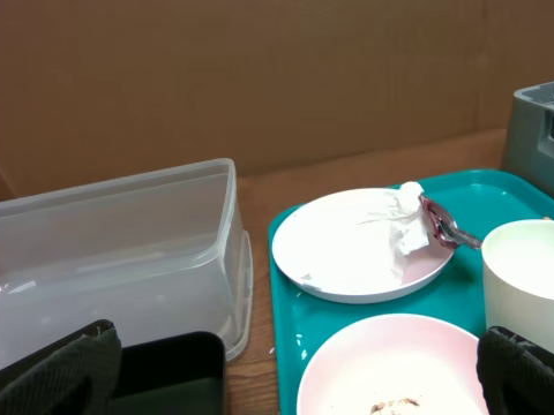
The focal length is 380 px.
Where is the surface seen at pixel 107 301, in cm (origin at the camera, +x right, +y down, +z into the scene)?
(-11.8, 6.6, 27.0)

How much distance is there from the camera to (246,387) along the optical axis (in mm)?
283

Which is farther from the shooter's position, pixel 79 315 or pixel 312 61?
pixel 312 61

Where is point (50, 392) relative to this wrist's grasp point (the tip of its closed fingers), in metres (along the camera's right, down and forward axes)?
(-0.048, 0.001, -0.022)

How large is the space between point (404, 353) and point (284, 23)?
460 millimetres

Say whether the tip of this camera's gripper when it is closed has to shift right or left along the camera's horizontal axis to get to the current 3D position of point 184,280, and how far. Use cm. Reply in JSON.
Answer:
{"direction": "left", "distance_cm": 7.0}

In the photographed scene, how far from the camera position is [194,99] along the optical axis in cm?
58.2

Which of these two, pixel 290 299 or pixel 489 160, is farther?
pixel 489 160

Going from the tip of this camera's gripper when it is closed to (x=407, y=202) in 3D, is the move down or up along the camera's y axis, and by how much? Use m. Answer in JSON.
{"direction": "up", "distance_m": 0.039}

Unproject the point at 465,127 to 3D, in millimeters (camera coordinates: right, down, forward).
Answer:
(313, -133, 600)

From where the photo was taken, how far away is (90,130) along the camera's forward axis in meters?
0.61

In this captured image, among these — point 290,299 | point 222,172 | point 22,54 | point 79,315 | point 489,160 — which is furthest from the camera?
point 22,54

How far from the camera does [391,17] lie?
20.51 inches

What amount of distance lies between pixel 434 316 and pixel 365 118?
0.38 metres

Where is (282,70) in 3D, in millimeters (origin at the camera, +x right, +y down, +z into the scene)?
(9, -203, 558)

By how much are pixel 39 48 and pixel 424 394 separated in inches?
25.07

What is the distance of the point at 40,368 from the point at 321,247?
1.158 feet

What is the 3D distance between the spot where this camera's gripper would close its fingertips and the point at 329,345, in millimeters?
158

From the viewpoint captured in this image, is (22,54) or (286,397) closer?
(286,397)

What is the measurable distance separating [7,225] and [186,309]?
0.924ft

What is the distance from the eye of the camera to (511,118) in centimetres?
44.0

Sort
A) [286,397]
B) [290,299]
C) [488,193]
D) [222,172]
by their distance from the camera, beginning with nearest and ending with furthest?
[286,397], [290,299], [222,172], [488,193]

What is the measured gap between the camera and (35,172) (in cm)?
64.7

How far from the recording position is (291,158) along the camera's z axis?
627 millimetres

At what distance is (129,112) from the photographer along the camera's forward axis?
1.948ft

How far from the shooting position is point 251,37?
53.6 cm

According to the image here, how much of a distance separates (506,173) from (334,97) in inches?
10.58
